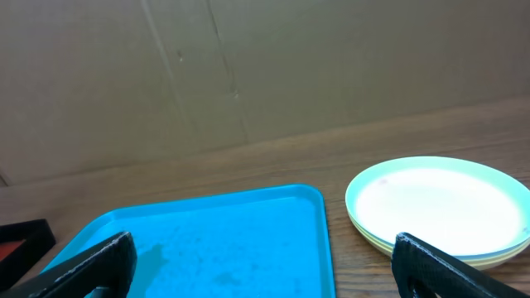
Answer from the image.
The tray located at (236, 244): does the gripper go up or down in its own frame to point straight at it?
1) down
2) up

1) down

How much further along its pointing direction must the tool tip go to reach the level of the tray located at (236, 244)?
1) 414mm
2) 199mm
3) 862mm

2) 199mm

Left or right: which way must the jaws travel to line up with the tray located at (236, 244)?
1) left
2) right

1) left

